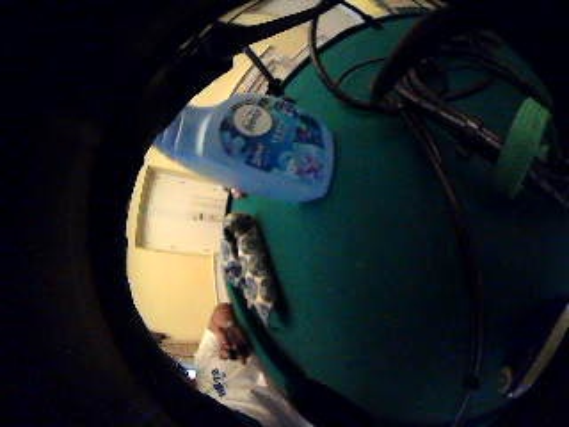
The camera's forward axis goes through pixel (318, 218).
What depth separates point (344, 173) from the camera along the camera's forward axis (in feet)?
0.416

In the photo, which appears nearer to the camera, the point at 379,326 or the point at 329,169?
the point at 379,326

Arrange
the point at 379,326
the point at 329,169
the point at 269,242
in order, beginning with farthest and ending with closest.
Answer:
the point at 269,242, the point at 329,169, the point at 379,326

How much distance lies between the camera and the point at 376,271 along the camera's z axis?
9.0 centimetres

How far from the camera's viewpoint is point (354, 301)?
9.8cm

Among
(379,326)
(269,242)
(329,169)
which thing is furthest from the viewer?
(269,242)

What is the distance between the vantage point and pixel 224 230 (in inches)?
8.11

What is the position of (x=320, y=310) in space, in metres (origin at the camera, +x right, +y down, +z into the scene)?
(0.002, 0.095, 0.121)

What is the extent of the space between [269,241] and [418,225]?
0.721 ft

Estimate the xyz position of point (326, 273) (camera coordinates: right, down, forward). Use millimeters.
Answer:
(7, 53, 125)

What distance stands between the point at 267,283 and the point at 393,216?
172mm

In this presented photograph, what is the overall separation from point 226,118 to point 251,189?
0.057 metres

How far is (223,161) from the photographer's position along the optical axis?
6.9 centimetres

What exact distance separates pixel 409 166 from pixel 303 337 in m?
0.212

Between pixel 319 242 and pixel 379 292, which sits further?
pixel 319 242

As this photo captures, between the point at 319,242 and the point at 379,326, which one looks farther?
the point at 319,242

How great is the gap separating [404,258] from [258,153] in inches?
4.76

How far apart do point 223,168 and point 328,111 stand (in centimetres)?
17.4

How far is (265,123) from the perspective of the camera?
8.3cm

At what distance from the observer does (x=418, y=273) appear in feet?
0.219

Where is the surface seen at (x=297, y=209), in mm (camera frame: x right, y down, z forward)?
(-27, -12, 177)

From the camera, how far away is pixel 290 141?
3.88 inches

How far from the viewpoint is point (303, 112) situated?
0.357 feet
